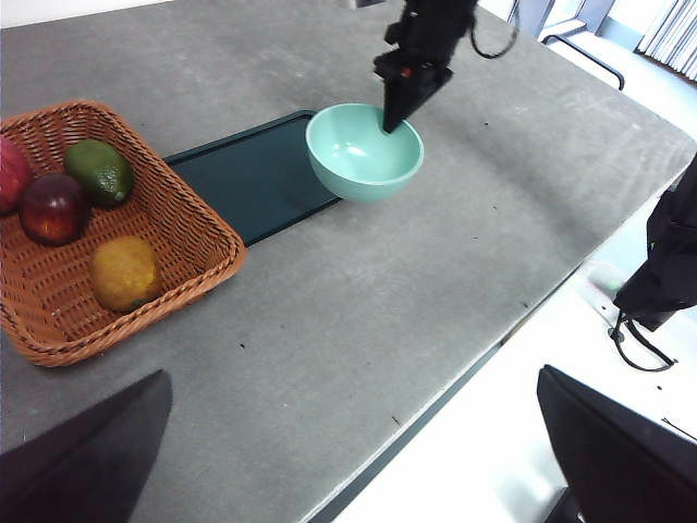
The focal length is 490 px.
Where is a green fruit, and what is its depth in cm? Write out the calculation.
Location: (99, 172)
Endpoints: (78, 143), (124, 201)
Size in pixels = √((124 − 78)² + (201 − 143)²) = 74 px
Real size ≈ 7.4 cm
Depth = focal length × real size ÷ size in pixels = 490 × 7.4 ÷ 74 = 49.0 cm
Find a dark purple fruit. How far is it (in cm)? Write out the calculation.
Location: (53, 209)
Endpoints: (54, 172), (54, 245)
Size in pixels = 245 − 172 = 73 px
Real size ≈ 6.8 cm
Depth = focal length × real size ÷ size in pixels = 490 × 6.8 ÷ 73 = 45.6 cm
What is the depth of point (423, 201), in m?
0.650
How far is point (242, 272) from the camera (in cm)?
52.0
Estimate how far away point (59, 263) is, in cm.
47.1
